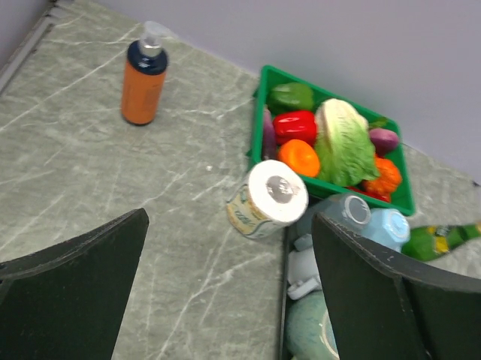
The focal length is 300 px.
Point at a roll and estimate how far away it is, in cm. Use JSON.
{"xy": [269, 200], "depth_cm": 42.5}
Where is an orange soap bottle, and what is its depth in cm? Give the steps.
Location: (147, 60)
Endpoints: (124, 70), (165, 75)
Size in the image = √((165 − 124)² + (75 − 70)²) = 41 px
Actual size ≈ 5.4 cm
Depth = focal length × actual size / size in the image = 300 × 5.4 / 41 = 39.5 cm
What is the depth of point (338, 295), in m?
0.112
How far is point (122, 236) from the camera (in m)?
0.117
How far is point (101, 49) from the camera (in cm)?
53.0
